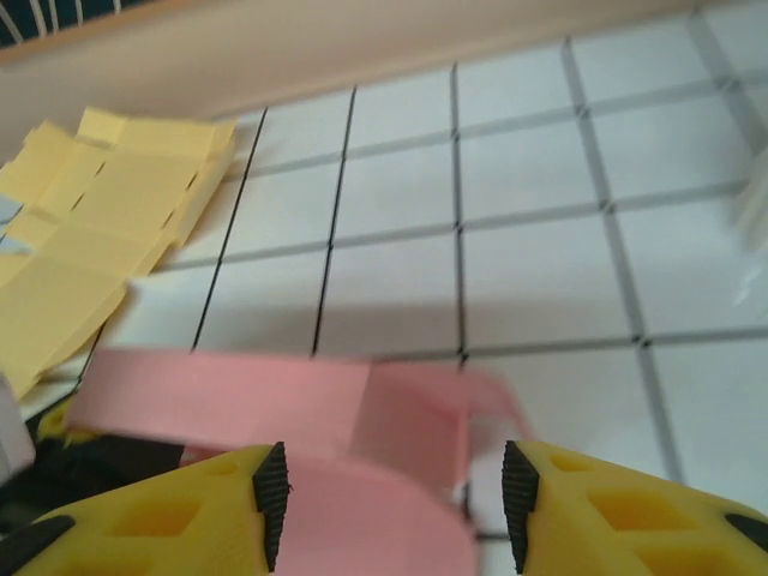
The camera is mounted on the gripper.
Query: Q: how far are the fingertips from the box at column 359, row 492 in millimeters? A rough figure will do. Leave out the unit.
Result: 187
